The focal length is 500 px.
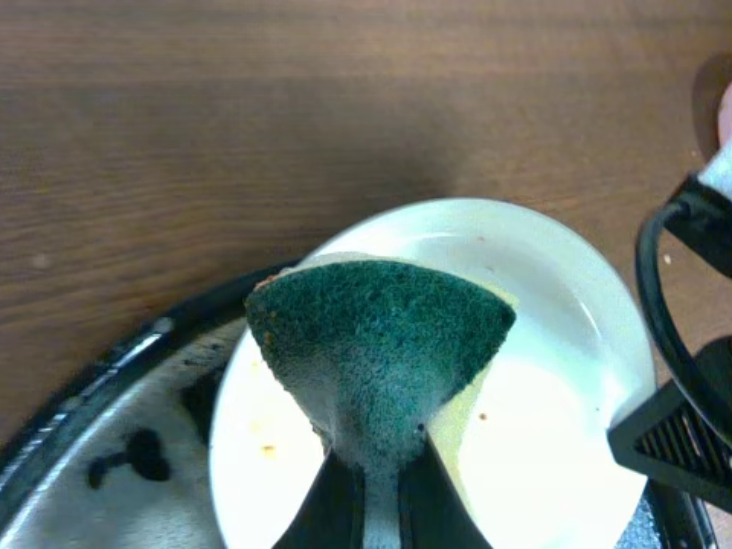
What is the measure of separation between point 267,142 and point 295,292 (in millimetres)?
177

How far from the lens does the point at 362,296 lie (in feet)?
0.284

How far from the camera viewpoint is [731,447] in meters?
0.148

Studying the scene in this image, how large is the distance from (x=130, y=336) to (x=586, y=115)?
0.318 meters

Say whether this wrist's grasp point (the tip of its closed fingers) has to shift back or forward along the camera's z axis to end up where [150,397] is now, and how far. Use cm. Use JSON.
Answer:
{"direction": "forward", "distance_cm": 10.3}

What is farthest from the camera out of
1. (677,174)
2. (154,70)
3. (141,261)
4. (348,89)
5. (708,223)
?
(677,174)

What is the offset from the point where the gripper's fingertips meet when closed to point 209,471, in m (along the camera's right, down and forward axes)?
(-0.060, 0.038, 0.087)

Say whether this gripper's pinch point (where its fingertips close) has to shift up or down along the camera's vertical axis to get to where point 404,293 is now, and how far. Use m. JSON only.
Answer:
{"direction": "up", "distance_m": 0.031}

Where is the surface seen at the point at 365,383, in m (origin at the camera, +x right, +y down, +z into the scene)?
(0.000, 0.018, 0.083)

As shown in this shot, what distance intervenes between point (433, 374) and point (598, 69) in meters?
0.362

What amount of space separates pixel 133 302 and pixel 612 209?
0.966ft

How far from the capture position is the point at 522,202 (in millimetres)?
300

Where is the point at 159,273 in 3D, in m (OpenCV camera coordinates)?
(-0.089, 0.000, 0.216)

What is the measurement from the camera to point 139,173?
224mm

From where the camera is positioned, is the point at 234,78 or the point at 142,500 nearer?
the point at 142,500

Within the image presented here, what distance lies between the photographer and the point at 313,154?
257 mm

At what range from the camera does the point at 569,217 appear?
311mm

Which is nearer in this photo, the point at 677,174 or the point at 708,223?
the point at 708,223

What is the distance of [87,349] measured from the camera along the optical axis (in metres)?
0.199

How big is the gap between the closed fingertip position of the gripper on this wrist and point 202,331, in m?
0.136

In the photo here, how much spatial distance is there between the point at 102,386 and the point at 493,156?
23.9 cm

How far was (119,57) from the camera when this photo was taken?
233 mm

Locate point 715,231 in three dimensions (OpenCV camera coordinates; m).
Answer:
(0.128, -0.016, 0.174)

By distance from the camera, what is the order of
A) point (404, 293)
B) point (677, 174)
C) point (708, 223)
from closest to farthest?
1. point (404, 293)
2. point (708, 223)
3. point (677, 174)

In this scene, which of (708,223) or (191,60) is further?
(191,60)

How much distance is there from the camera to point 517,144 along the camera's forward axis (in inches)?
12.25
